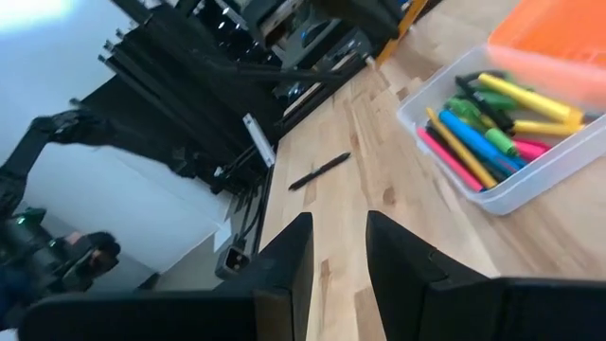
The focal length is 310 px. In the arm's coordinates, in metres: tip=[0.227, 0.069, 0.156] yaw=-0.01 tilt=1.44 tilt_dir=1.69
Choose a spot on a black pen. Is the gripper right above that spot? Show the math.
Black pen: at (321, 170)
Going straight down, the gripper lands: below the picture
Gap right in the picture ≈ -0.137 m
Gap up in the picture ≈ 0.372 m
Picture right, in the arm's axes = (cos(yaw), sin(yaw)) = (cos(-0.01), sin(-0.01)) = (1.000, -0.010)
Picture up, in the arm's axes = (-sin(yaw), cos(yaw)) = (0.010, 1.000)
Move = gap right × picture right + gap up × picture up = -0.137 × (1.000, -0.010) + 0.372 × (0.010, 1.000) = (-0.133, 0.373) m
New position = tip + move = (0.227, 0.069) + (-0.133, 0.373) = (0.094, 0.442) m
Length of the move = √((-0.133)² + 0.373²) = 0.396 m
Lined up (within 0.02 m)? 0.396 ≥ 0.02, so no
